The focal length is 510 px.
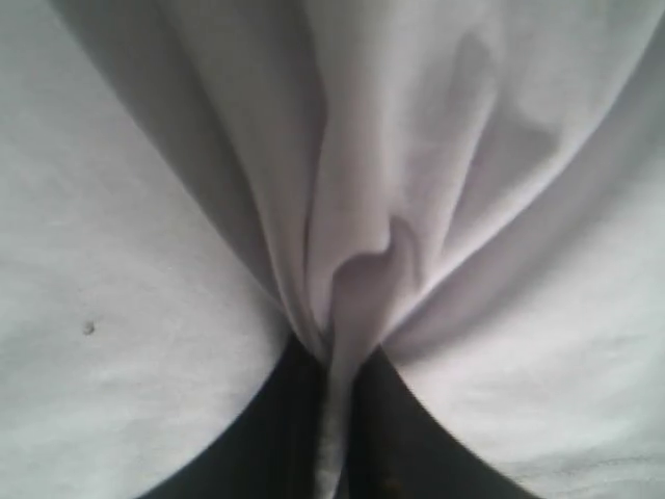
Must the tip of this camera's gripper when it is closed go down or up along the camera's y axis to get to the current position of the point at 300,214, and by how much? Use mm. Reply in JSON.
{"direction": "up", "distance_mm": 37}

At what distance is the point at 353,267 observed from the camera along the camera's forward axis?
0.359ft

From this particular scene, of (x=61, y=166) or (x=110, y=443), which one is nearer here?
(x=61, y=166)

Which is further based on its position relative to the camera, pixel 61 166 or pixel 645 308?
pixel 645 308

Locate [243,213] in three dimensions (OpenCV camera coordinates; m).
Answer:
(-0.018, -0.003, 0.104)

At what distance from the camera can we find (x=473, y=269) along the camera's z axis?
0.378 feet

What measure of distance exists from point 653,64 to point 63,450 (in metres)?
0.156

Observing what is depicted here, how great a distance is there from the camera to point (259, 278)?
11.0 cm

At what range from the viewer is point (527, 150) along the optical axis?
0.335ft

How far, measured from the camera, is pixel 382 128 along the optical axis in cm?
9.7

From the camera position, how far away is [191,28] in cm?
8.8

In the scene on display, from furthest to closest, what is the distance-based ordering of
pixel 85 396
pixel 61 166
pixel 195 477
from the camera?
pixel 85 396, pixel 61 166, pixel 195 477

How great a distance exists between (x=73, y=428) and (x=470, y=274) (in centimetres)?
10.1

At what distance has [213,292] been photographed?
111 millimetres

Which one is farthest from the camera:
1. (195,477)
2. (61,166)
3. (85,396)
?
(85,396)

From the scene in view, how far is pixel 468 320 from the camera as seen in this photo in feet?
0.391

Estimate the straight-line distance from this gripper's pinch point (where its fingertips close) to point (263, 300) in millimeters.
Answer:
26

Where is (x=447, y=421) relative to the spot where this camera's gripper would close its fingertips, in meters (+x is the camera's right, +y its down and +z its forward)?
(0.029, 0.016, 0.015)

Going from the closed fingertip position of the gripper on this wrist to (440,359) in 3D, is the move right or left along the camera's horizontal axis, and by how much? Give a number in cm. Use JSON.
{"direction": "right", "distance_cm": 2.4}

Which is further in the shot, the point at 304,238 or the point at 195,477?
the point at 304,238

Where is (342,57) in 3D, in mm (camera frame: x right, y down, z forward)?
(2, -31, 91)

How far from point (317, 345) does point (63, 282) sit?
0.180 ft

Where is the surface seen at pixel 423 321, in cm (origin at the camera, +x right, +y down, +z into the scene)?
(2.1, 2.1, 11.9)

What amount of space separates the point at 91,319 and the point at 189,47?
6.3cm

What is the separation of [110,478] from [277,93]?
4.22 inches

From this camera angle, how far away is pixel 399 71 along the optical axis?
9.3 centimetres
